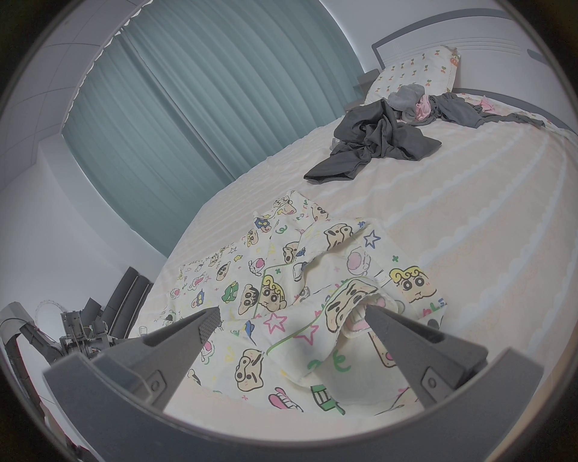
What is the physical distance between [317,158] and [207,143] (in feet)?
4.19

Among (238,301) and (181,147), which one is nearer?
(238,301)

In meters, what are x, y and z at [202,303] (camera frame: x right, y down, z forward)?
(-0.184, 0.155, 0.289)

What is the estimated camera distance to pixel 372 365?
0.305ft

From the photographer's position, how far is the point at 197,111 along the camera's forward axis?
106.0 centimetres

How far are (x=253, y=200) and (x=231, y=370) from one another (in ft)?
1.74

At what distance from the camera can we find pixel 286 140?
1333mm

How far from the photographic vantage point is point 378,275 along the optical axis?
0.16m

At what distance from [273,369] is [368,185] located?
1.074ft

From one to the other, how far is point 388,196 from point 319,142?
1.954ft

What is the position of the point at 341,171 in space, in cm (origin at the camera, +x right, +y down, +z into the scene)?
(11.9, -13.4, 32.6)

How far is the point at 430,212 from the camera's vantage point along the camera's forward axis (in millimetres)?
169

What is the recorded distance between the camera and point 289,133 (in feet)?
4.27

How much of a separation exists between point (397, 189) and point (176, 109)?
178.6 centimetres

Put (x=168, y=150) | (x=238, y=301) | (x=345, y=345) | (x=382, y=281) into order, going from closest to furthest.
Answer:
(x=345, y=345) < (x=382, y=281) < (x=238, y=301) < (x=168, y=150)

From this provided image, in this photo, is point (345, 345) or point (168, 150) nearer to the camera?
point (345, 345)

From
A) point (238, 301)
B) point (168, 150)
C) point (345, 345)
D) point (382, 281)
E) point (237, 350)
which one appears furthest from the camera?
point (168, 150)

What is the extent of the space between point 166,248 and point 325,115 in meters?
2.65

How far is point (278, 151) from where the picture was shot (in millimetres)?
1381

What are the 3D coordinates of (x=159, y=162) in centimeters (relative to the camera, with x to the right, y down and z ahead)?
(-137.0, -73.1, 126.7)

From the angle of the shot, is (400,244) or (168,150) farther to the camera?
(168,150)

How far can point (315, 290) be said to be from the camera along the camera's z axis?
0.623 ft

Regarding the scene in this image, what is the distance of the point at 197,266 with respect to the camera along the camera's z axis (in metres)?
0.44
